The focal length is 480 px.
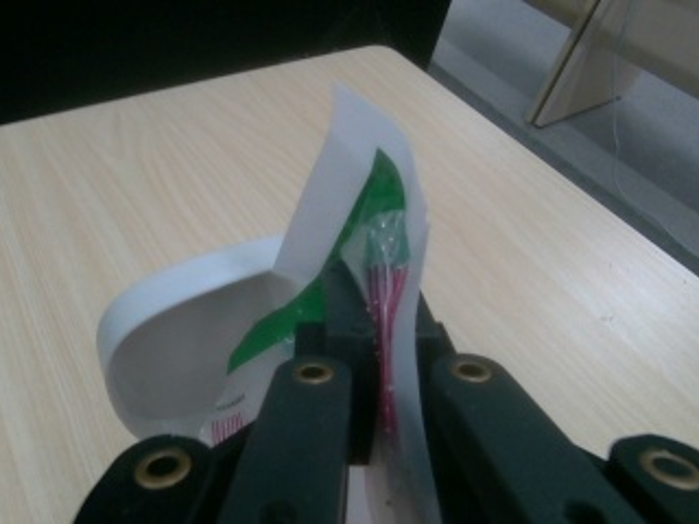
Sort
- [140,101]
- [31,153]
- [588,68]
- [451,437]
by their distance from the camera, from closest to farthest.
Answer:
1. [451,437]
2. [31,153]
3. [140,101]
4. [588,68]

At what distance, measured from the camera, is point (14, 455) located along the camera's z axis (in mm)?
235

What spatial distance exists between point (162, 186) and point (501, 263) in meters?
0.278

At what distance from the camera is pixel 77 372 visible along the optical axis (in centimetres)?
26.8

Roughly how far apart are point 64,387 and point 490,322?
0.278 m

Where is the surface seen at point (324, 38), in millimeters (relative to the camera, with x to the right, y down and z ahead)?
(-55, -480, 1014)

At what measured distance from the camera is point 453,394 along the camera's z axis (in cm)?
6.6

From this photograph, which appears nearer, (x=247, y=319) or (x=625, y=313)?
(x=247, y=319)

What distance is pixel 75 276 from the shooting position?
30.8cm

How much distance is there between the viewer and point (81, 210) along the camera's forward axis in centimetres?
34.4

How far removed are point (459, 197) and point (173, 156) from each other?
9.90 inches

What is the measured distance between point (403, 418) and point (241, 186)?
0.342 m

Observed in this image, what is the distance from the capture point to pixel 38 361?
268 mm

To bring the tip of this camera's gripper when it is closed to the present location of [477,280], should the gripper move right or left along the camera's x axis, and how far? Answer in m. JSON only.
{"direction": "right", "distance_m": 0.095}

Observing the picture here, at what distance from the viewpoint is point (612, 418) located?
0.314m

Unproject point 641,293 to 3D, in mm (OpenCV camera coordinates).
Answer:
(230, 25, 390)

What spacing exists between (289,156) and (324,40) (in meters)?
0.709

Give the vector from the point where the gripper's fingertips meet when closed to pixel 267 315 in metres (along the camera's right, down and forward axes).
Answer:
(-0.021, 0.006, 0.001)

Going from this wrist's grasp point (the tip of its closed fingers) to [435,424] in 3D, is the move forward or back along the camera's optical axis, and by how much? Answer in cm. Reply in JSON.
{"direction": "back", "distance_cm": 4.4}

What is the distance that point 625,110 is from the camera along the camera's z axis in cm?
193.8

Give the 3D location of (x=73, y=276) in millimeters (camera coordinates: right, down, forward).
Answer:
(-187, 10, 308)

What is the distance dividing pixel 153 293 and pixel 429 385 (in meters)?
0.068

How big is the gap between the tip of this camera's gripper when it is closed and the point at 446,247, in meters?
0.283

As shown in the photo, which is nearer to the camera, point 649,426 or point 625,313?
point 649,426

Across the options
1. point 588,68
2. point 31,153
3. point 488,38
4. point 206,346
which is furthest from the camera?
point 488,38

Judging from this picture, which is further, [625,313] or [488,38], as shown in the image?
[488,38]

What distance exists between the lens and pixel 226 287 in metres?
0.113
